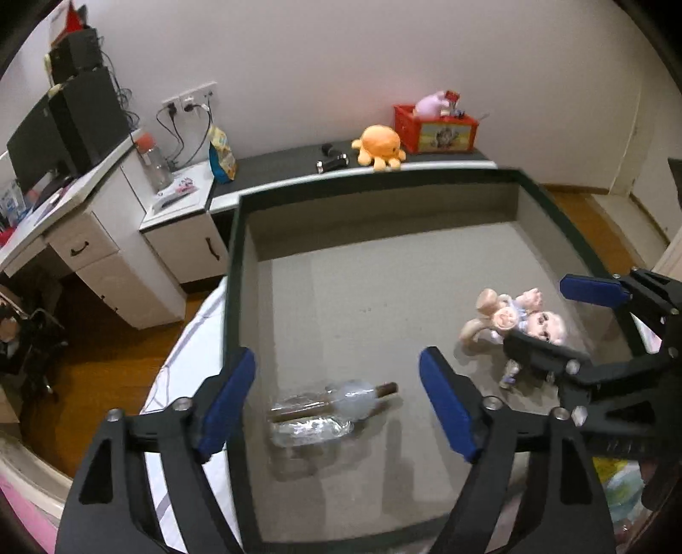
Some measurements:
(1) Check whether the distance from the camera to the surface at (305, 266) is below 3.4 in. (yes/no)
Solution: no
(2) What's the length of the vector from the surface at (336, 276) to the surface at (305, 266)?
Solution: 1.1 in
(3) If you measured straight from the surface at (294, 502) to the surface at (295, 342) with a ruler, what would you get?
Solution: 4.2 in
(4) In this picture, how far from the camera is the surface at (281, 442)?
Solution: 4.8 in
